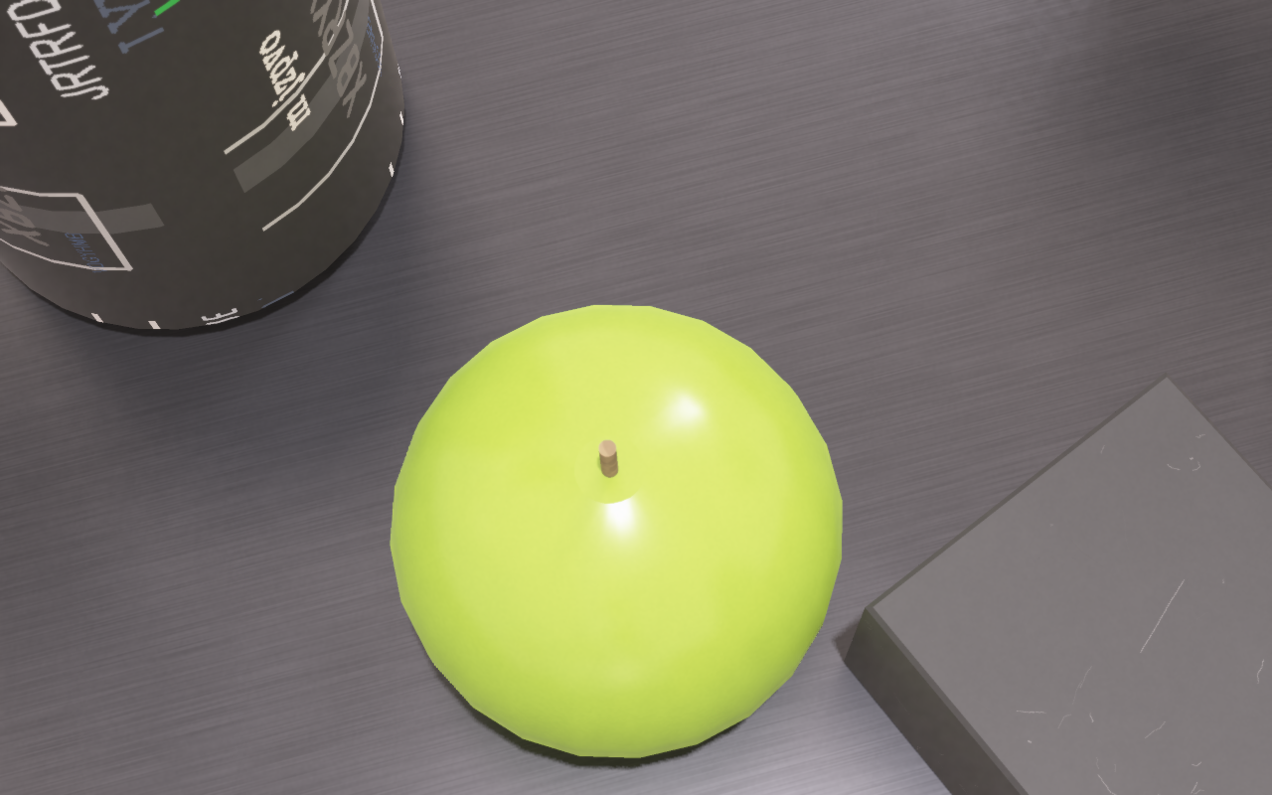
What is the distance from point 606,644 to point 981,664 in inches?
2.27

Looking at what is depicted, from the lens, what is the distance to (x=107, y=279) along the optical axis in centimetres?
33.2

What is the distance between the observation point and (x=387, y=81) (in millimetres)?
347

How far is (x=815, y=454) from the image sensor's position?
299mm

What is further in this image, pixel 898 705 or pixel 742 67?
pixel 742 67

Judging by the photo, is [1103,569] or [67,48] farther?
[1103,569]

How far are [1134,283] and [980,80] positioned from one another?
1.93 inches

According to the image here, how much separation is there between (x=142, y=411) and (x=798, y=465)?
0.426 feet

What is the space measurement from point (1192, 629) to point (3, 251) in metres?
0.207

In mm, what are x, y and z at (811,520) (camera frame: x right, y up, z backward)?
(26, -18, -292)

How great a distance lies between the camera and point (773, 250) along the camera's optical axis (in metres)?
0.363

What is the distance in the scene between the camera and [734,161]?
0.369 meters

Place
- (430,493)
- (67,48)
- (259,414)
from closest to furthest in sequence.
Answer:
(67,48) < (430,493) < (259,414)

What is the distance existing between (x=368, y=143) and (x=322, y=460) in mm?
57

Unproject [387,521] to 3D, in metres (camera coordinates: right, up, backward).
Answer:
(-0.044, -0.022, -0.348)

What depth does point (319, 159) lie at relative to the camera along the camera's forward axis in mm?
326

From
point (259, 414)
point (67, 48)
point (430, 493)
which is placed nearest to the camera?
point (67, 48)

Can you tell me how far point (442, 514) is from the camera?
0.947 ft

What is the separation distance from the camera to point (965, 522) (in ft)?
1.133

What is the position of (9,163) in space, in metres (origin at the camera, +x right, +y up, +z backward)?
(-0.093, 0.035, -0.291)

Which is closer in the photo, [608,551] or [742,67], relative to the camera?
[608,551]

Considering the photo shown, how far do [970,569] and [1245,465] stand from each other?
4.6 cm

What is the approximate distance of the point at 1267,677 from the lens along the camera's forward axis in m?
0.292
